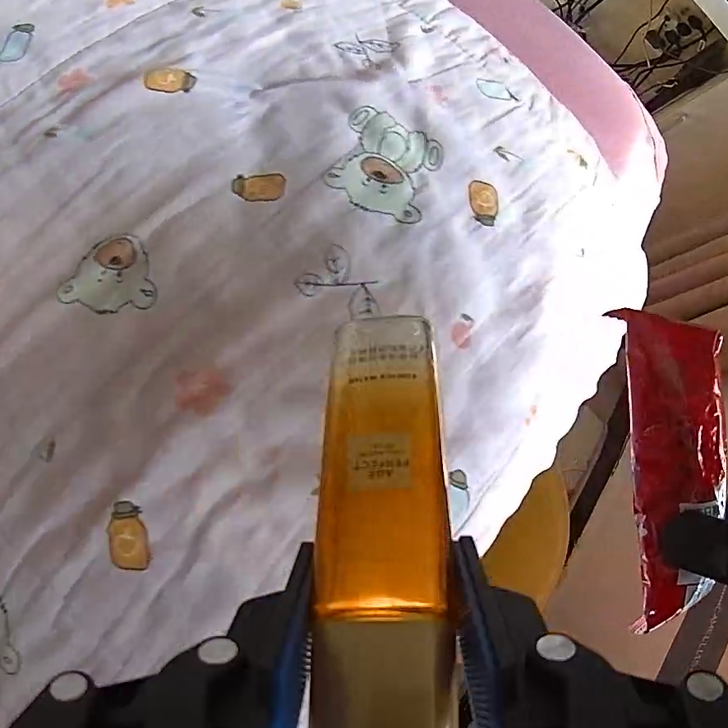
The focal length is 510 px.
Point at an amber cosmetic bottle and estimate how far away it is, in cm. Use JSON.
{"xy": [384, 489], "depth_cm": 11.0}
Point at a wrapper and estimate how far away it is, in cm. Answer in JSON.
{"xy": [674, 456], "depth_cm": 14.2}
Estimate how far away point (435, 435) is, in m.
0.119
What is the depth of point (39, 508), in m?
0.142
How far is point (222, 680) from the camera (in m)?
0.073
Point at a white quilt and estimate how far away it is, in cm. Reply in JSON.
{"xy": [57, 251], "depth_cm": 15.2}
